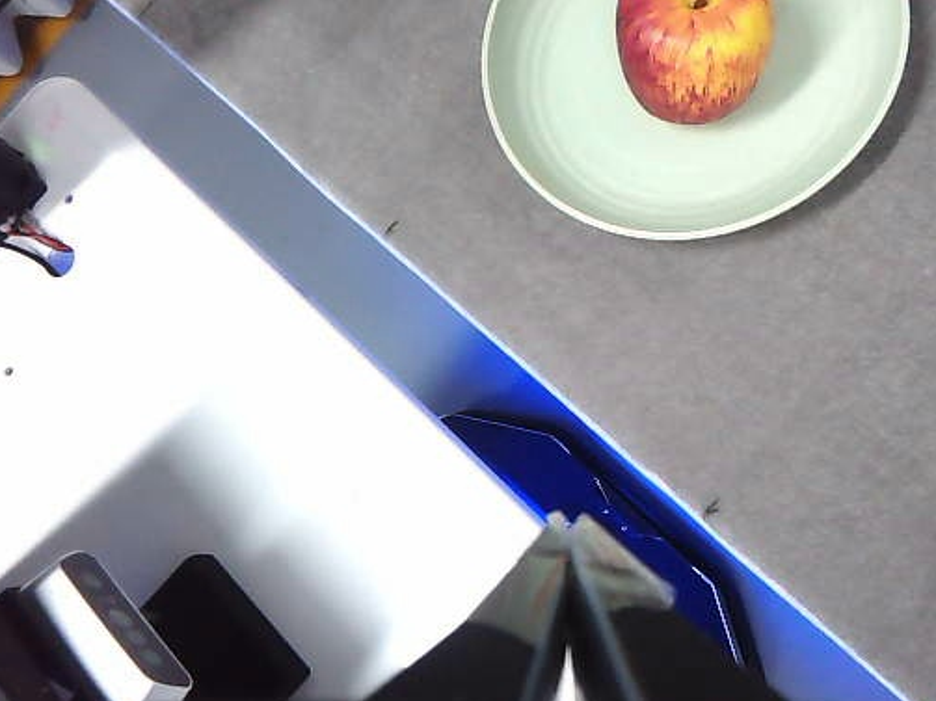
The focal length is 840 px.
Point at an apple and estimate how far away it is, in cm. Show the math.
Location: (696, 25)
Edges: (616, 31), (773, 31)
Size in pixels = 773 - 616 = 157 px
Actual size ≈ 6.8 cm
Distance from the camera = focal length · actual size / size in pixels = 840 · 6.8 / 157 = 36.4 cm
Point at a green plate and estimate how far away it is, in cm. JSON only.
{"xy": [594, 142], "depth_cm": 42.6}
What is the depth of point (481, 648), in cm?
9.0
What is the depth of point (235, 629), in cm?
41.5
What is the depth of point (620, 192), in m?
0.416
